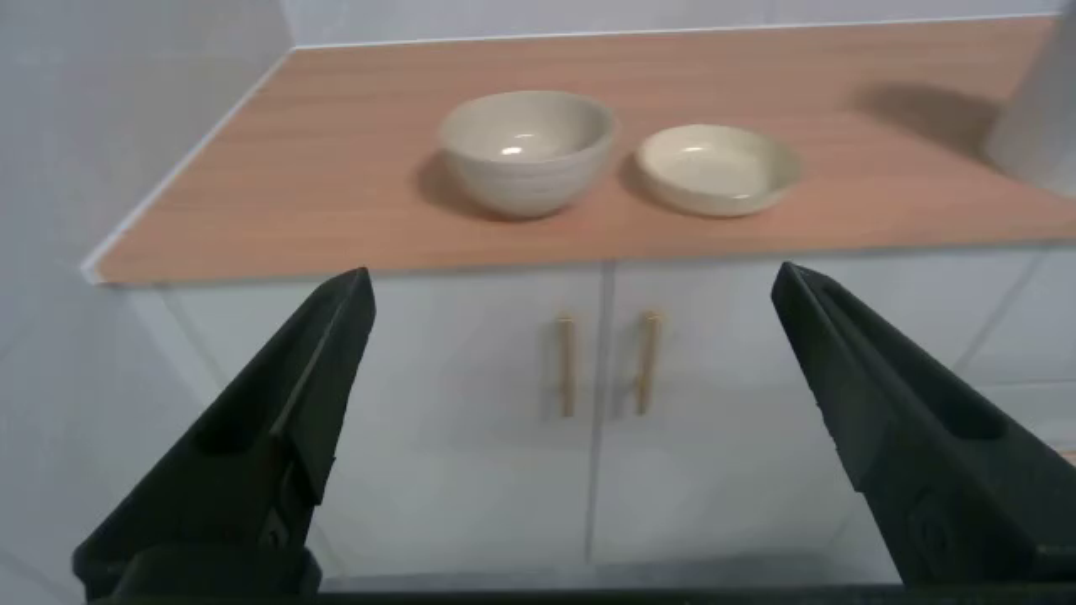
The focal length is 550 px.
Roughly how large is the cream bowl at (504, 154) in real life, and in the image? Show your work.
Real size ≈ 12.1 cm
Edges: (446, 154), (607, 154)
Size in pixels = 607 - 446 = 161 px
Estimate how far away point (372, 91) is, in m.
0.67
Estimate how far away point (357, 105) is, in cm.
64.6
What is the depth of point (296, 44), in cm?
80.8
